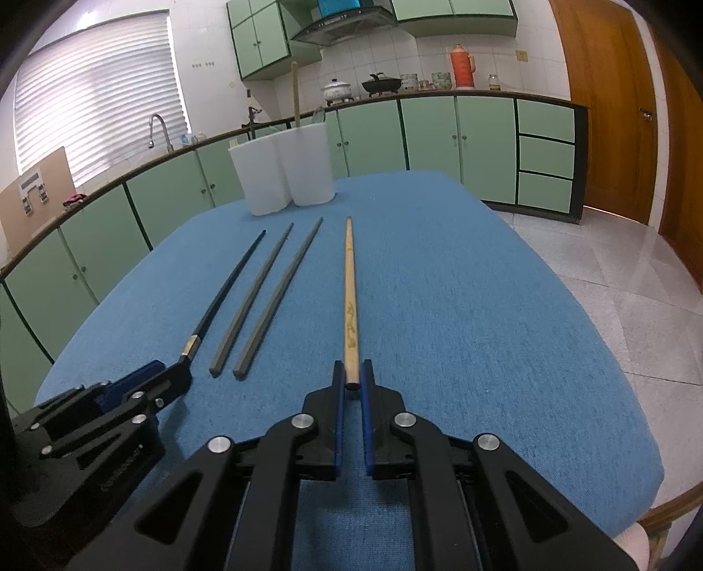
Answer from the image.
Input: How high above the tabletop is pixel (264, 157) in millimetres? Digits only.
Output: 95
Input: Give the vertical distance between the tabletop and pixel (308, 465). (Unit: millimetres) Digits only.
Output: 42
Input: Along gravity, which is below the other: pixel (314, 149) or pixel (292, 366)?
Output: pixel (292, 366)
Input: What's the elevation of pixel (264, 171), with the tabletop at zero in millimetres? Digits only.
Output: 73
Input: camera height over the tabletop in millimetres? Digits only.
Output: 111
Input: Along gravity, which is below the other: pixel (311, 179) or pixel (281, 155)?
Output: pixel (311, 179)
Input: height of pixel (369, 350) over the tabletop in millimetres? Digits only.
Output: 0
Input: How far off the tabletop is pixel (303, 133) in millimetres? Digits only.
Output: 117
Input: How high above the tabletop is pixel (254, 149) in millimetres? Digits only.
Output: 113
